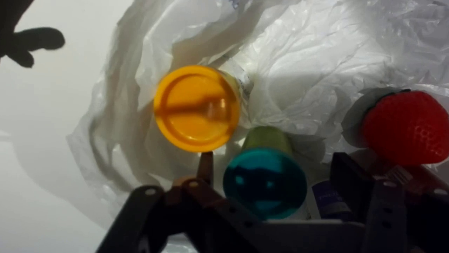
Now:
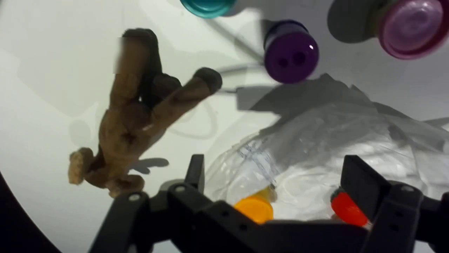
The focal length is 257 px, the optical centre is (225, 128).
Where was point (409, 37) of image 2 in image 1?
out of view
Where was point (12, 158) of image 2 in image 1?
out of view
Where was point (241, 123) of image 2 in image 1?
out of view
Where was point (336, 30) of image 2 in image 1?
out of view
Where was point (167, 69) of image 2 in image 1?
out of view
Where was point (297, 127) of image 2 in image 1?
out of view
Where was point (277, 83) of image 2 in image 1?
out of view
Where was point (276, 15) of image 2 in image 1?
out of view
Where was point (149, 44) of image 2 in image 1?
out of view
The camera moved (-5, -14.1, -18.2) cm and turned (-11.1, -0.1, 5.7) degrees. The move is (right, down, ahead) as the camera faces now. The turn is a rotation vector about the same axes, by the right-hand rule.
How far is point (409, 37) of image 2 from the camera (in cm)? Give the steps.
Match in image 1: out of view, so can't triangulate
Depth by eye: about 19.9 cm
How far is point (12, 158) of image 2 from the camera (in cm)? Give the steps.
Match in image 1: out of view, so can't triangulate
Depth by eye: about 41.9 cm
